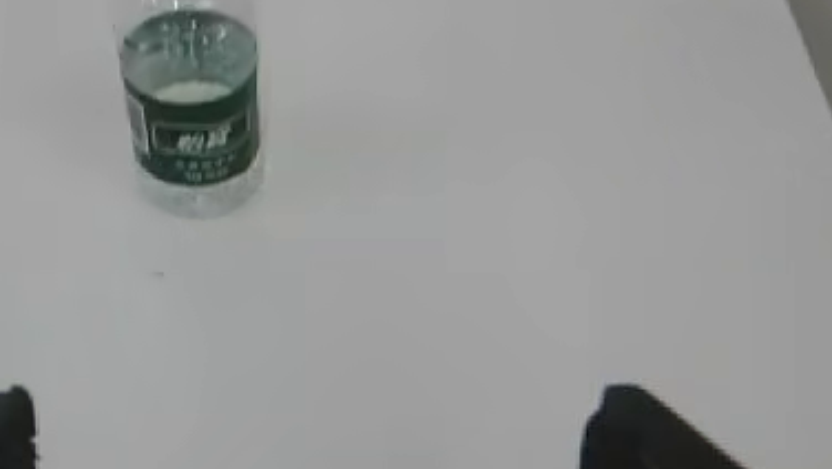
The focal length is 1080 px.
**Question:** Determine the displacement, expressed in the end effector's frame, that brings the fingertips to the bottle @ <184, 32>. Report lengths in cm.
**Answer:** 4.0 centimeters left / 4.5 centimeters down / 32.0 centimeters forward

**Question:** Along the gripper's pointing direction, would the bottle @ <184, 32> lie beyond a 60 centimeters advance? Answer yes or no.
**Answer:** no

